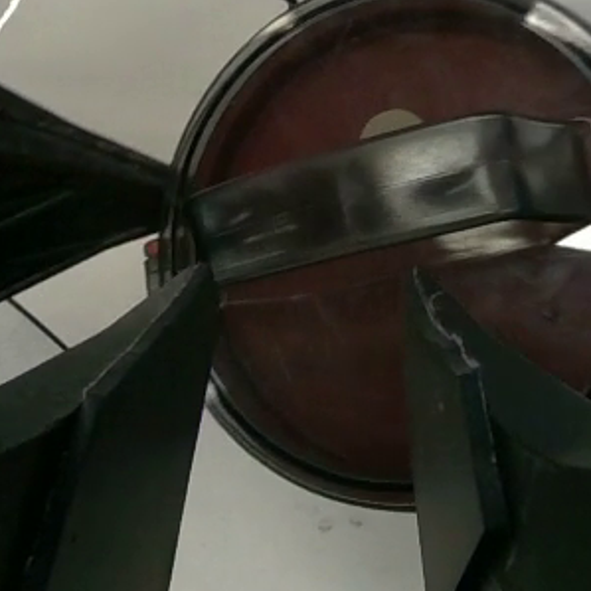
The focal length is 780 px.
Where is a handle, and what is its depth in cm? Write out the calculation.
Position in the image: (398, 196)
Opposite edges: (389, 132), (407, 242)
Span in the image = sqrt((407 - 389)^2 + (242 - 132)^2) = 111 px
Real span ≈ 2.5 cm
Distance = focal length * real span / span in the image = 780 * 2.5 / 111 = 17.6 cm
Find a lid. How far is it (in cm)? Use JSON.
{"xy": [536, 325], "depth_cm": 19.8}
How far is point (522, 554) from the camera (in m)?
0.054
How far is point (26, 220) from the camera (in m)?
0.229
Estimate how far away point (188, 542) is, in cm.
37.6
